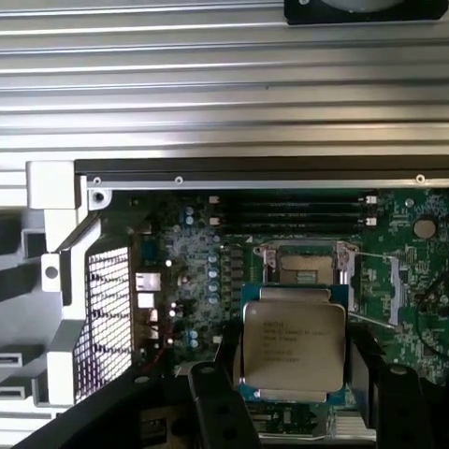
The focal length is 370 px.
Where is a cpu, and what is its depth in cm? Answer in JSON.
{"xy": [293, 347], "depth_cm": 14.1}
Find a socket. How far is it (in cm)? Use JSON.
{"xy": [304, 269], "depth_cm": 36.4}
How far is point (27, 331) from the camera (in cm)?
39.9
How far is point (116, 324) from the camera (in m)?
0.314
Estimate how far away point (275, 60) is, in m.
0.381
